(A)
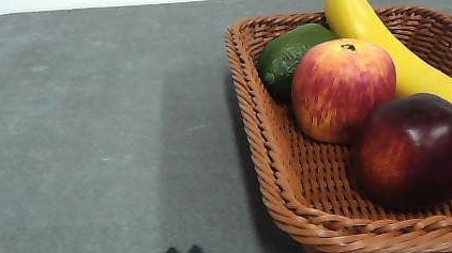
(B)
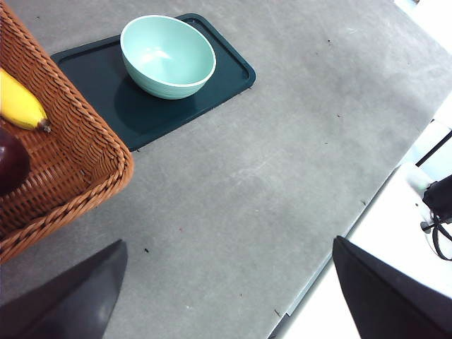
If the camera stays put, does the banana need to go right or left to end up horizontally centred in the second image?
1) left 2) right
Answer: 2) right
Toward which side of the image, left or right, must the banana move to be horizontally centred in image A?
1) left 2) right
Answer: 1) left
